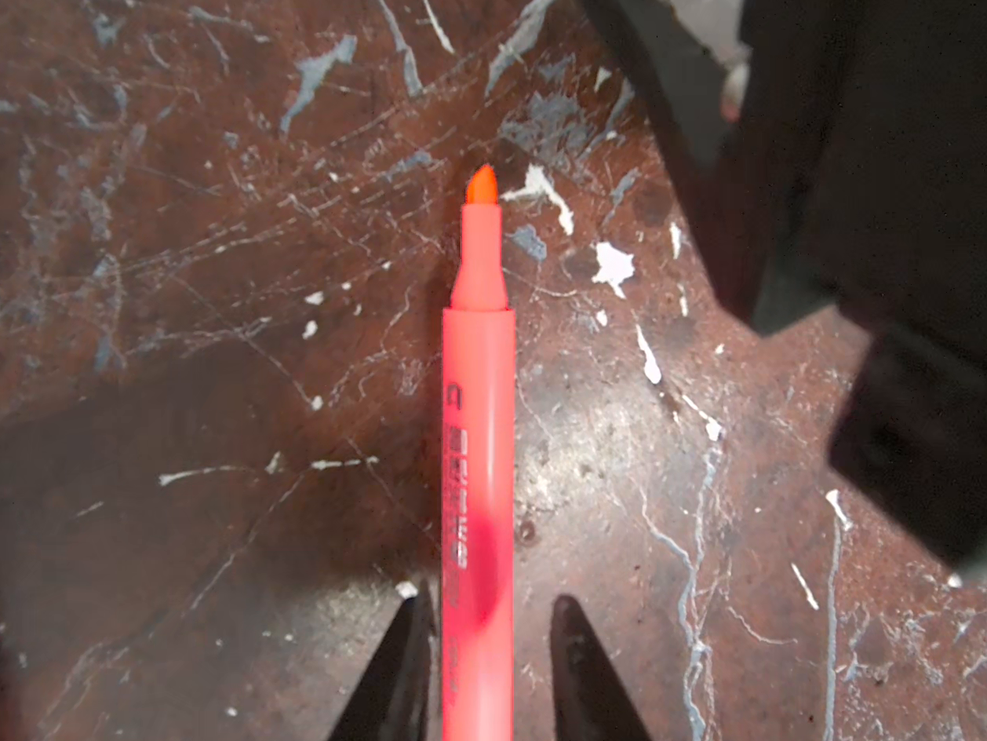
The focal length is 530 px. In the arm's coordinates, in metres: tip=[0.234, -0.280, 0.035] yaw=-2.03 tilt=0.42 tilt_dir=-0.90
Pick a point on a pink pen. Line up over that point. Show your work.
Pink pen: at (478, 428)
Going straight down, the gripper lands at: (474, 589)
Error right in the image ≈ 0.001 m
Error up in the image ≈ 0.031 m
Image right, in the arm's axes = (cos(yaw), sin(yaw)) = (cos(-2.03), sin(-2.03)) = (-0.443, -0.896)
Image up, in the arm's axes = (-sin(yaw), cos(yaw)) = (0.896, -0.443)
Move = error right × image right + error up × image up = 0.001 × (-0.443, -0.896) + 0.031 × (0.896, -0.443) = (0.027, -0.015) m
Goal = tip + move = (0.234, -0.280) + (0.027, -0.015) = (0.261, -0.295) m
Length of the move = √(0.027² + (-0.015)²) = 0.031 m
Lined up to begin with (within 0.02 m)? 0.031 ≥ 0.02, so no
